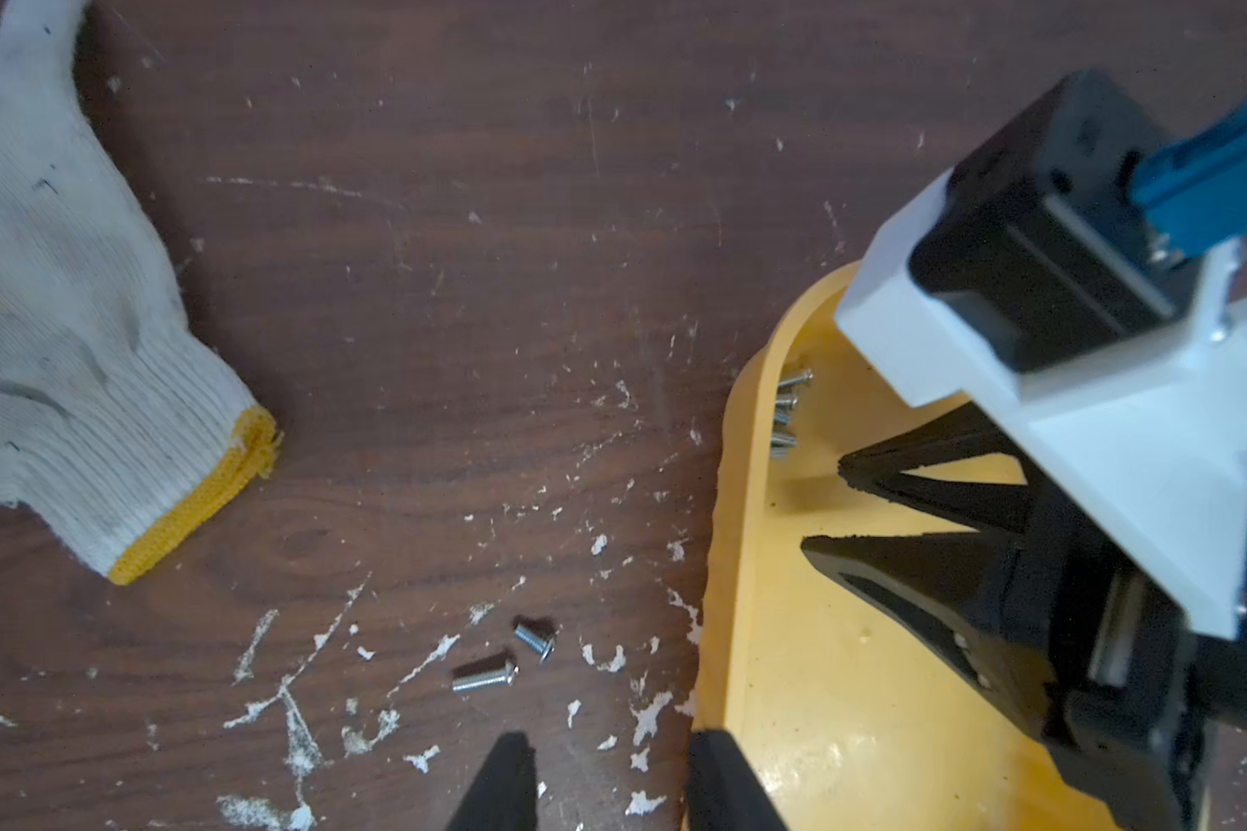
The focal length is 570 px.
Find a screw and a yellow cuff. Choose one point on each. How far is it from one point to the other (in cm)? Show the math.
Screw: at (498, 674), depth ≈ 21.0 cm
Yellow cuff: at (254, 448), depth ≈ 19.8 cm
Gap across the image ≈ 11.3 cm
Depth gap = 21.0 − 19.8 = 1.2 cm
Straight-line distance = √(gap across the image² + depth gap²) = √(11.3² + 1.2²) = 11.4 cm
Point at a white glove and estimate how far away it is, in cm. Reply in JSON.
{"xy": [15, 376], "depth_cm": 18.6}
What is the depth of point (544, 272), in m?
0.228
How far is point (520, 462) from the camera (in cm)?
22.2
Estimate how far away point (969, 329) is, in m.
0.100
